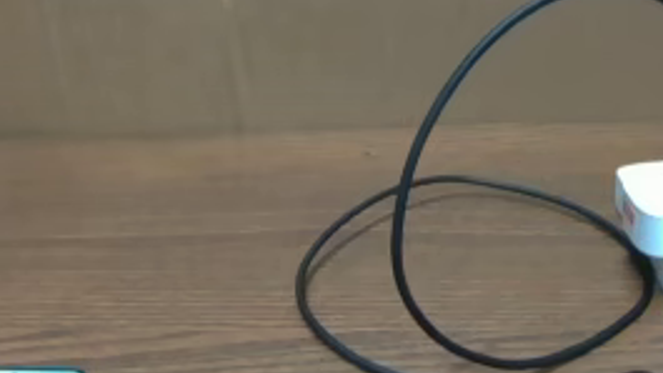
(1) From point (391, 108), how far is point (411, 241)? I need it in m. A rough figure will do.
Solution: I'd say 0.17 metres.
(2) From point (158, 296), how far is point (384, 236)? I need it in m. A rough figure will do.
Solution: I'd say 0.13 metres.
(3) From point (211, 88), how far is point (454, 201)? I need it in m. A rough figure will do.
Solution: I'd say 0.23 metres.
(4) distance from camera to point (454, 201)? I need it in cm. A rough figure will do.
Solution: The depth is 51 centimetres.
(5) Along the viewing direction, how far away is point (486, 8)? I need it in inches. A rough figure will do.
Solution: Estimated at 23 inches.
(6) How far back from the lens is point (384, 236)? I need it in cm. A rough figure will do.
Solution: That's 49 centimetres.
